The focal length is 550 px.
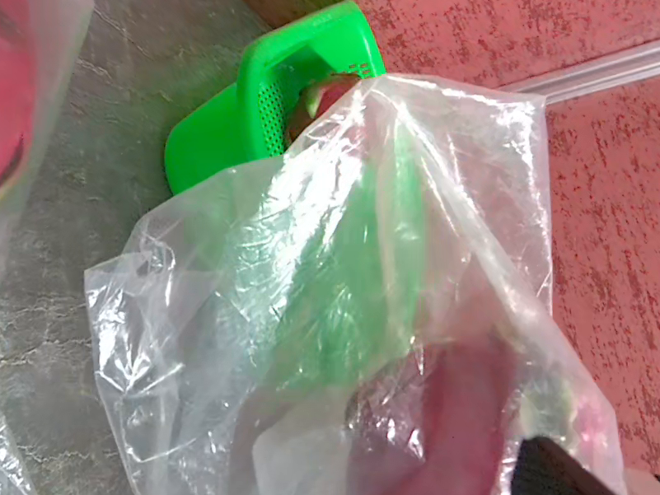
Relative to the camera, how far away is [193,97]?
428 millimetres

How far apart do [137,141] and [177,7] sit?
138mm

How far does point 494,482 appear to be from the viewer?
0.528 feet

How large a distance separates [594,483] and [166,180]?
1.091 feet

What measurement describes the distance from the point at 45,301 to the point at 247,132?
0.14 m

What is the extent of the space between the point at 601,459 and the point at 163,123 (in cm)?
31.7

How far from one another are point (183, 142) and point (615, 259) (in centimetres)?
65.6

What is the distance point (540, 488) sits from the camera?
0.10 m

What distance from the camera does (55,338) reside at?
275 millimetres

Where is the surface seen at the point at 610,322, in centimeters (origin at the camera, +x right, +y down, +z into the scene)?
(35.2, 8.1, 80.8)

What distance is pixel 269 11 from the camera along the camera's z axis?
57.4 cm

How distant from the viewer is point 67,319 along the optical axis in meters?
0.28

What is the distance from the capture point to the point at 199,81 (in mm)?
441

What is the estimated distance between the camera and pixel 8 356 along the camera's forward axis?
24.8cm

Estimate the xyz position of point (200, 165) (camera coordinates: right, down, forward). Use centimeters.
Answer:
(-8.6, -5.1, 34.9)

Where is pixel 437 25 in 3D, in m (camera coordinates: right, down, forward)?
(0.123, -0.250, 0.659)

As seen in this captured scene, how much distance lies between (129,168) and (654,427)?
713 mm

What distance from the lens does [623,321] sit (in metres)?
0.80
